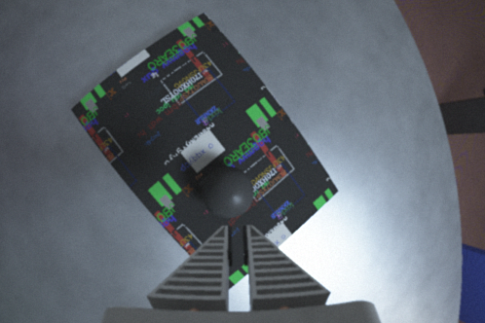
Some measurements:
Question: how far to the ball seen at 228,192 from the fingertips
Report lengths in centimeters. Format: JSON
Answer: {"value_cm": 5.0}

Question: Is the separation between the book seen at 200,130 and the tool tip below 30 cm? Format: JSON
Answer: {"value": true}

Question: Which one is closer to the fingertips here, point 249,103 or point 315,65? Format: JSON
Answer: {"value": "point 249,103"}

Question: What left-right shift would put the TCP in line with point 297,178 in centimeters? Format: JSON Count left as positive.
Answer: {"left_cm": -6.0}

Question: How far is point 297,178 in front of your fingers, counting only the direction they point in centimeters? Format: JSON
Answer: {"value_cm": 10.3}

